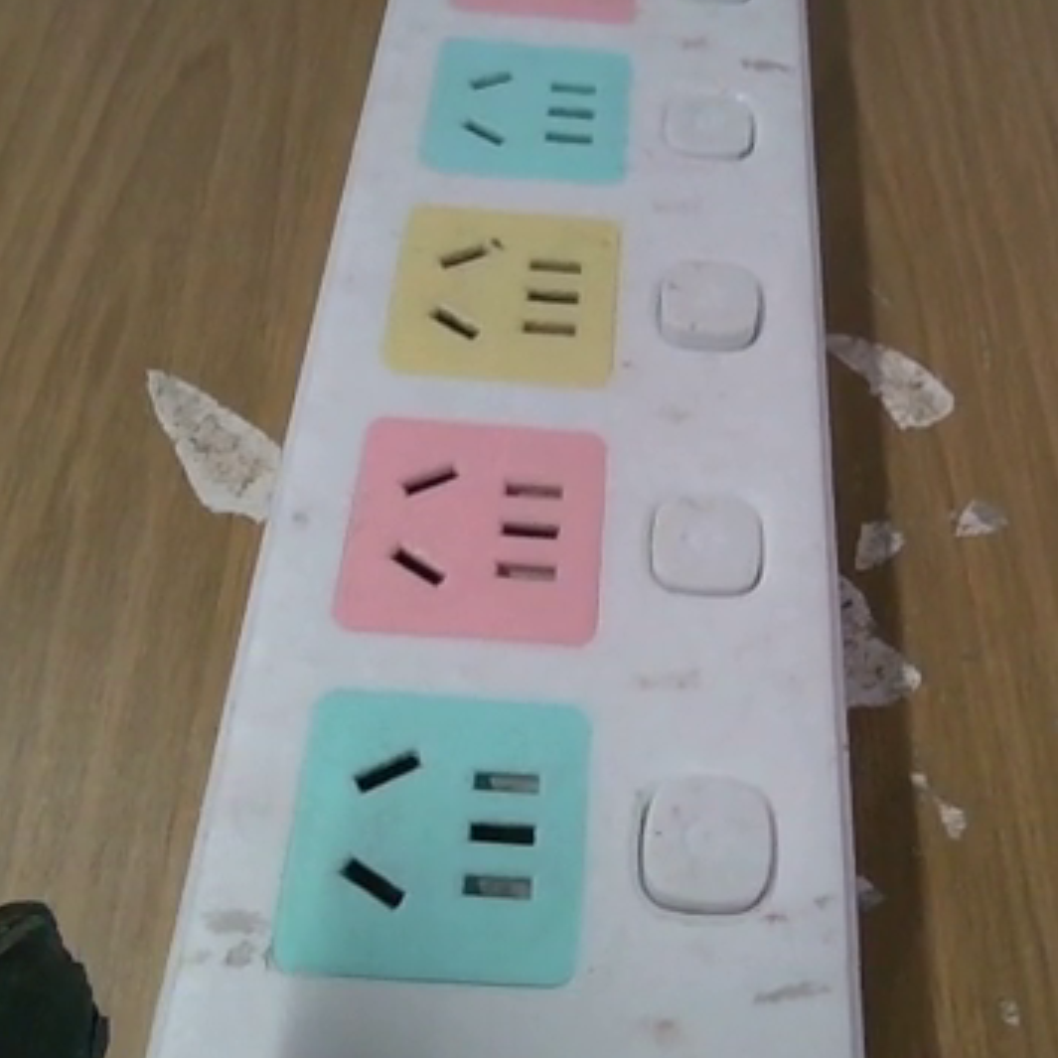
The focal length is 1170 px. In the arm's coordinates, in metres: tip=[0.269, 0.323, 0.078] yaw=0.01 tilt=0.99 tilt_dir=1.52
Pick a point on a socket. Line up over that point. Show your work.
Socket: pixel (433, 865)
Where the gripper would land: (610, 1035)
Error right in the image ≈ -0.021 m
Error up in the image ≈ 0.018 m
Image right, in the arm's axes = (cos(yaw), sin(yaw)) = (cos(0.01), sin(0.01)) = (1.000, 0.010)
Image up, in the arm's axes = (-sin(yaw), cos(yaw)) = (-0.010, 1.000)
Move = error right · image right + error up · image up = -0.021 · (1.000, 0.010) + 0.018 · (-0.010, 1.000) = (-0.021, 0.018) m
Target = tip + move = (0.269, 0.323) + (-0.021, 0.018) = (0.248, 0.341) m
Distance to move = √((-0.021)² + 0.018²) = 0.028 m
Lined up before moving (within 0.02 m)? 0.028 ≥ 0.02, so no
